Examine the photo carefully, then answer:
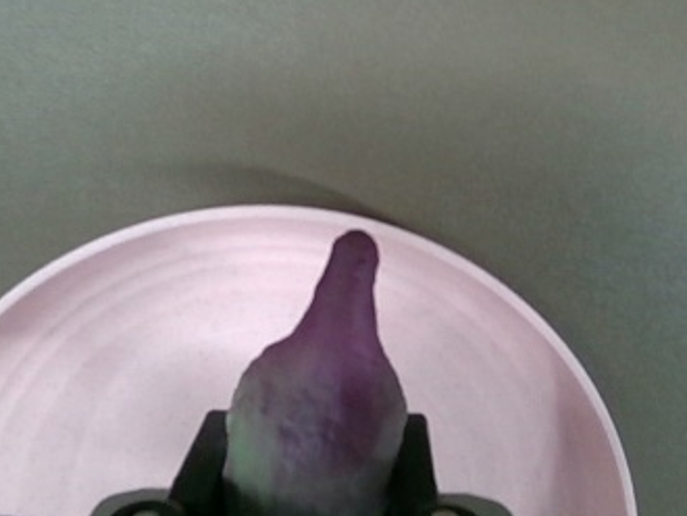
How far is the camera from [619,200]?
0.754 ft

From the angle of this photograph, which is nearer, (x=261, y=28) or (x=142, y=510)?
(x=142, y=510)

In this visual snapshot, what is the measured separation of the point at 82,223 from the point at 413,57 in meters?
0.102

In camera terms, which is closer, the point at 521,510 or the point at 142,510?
the point at 142,510

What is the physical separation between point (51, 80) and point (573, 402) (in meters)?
0.165

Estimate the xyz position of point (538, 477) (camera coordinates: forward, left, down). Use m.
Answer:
(0.233, -0.055, 0.062)

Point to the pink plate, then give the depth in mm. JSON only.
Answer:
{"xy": [67, 388], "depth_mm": 222}

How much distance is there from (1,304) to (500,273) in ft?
0.440

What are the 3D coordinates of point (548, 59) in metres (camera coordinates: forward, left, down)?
(0.221, -0.057, -0.056)

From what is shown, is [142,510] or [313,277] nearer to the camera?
[142,510]

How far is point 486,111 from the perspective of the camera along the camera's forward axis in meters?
0.223

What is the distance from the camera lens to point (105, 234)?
22.5 cm

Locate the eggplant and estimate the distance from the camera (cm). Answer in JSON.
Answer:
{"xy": [317, 454], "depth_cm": 13.6}

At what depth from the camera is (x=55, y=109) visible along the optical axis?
0.218 metres

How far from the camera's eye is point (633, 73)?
22.2 centimetres

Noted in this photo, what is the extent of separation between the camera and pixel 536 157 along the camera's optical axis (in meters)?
0.226

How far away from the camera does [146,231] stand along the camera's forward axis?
200 mm

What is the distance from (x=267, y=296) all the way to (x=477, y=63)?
86 mm

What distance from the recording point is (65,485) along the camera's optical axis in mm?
230
